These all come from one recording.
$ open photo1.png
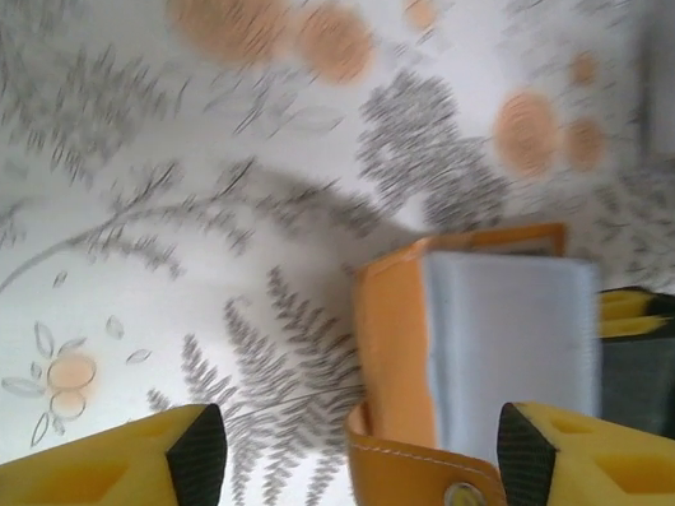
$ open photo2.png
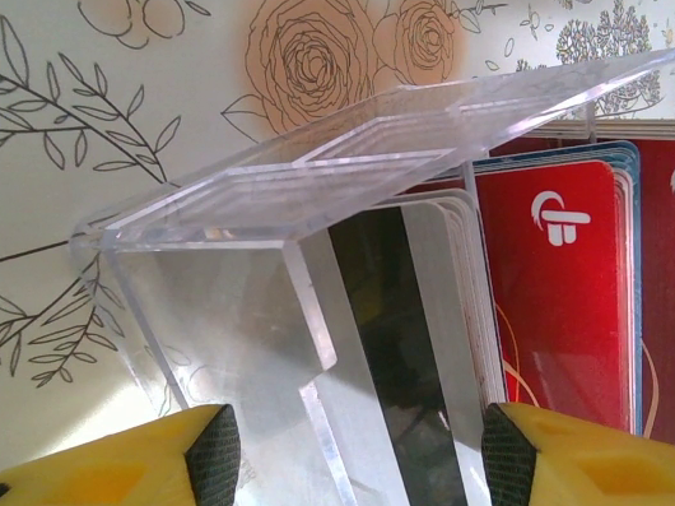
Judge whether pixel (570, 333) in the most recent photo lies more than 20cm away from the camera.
no

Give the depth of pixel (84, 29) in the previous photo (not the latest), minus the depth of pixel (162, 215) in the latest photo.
5.7cm

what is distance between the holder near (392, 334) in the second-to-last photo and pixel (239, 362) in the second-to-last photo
5.7cm

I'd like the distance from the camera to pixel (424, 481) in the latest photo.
10.3cm

